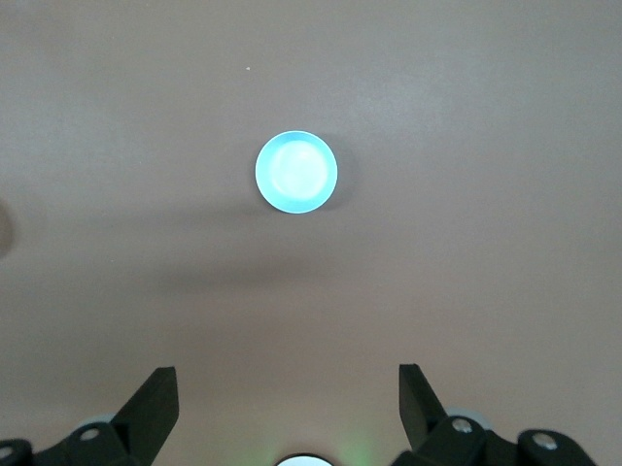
Question: will need to grip the blue bowl, how wide is it
I need it in cm. Answer in JSON.
Answer: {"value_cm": 12.7}

Question: Checking: how far is the blue bowl from my camera right now? I need it in cm. Answer in JSON.
Answer: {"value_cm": 59.1}

